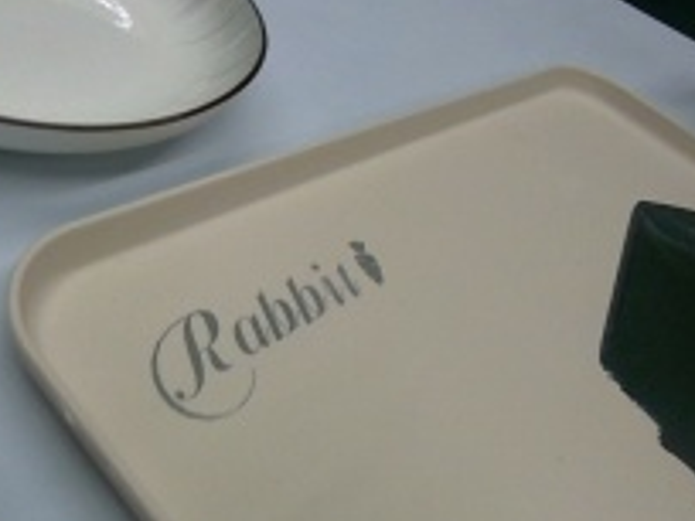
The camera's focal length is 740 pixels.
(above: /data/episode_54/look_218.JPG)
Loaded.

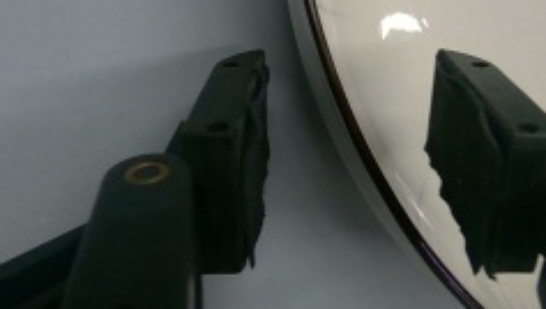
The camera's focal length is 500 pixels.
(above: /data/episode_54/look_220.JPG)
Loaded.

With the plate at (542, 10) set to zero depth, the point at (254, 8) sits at -51mm.
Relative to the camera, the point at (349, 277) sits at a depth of 112mm.
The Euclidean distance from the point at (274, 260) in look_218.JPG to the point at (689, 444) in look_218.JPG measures 164mm.
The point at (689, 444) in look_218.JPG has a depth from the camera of 88mm.
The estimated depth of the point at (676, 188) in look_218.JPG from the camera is 399mm.
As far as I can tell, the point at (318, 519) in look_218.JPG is 177mm from the camera.
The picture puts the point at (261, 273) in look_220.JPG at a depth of 103mm.
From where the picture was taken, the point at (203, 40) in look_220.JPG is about 105mm away.
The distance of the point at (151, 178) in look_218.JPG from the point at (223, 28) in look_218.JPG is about 87mm.
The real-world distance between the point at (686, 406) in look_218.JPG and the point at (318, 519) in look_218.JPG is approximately 109mm.
